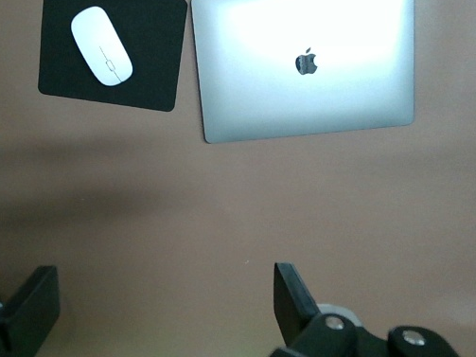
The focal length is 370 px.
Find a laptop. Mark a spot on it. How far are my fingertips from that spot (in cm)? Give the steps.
Where the fingertips would meet: at (168, 272), depth ≈ 16.4 cm
Laptop: at (307, 58), depth ≈ 51.8 cm
Ahead = object depth − fingertip depth = 51.8 − 16.4 = 35.4 cm
Right of the fingertips ≈ 17.4 cm
Down from the fingertips ≈ -16.9 cm
Straight-line distance = √(ahead² + right² + down²) = √(35.4² + 17.4² + (-16.9)²) = 42.9 cm
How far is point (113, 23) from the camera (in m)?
0.522
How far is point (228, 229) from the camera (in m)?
0.575
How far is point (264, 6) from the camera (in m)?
0.507
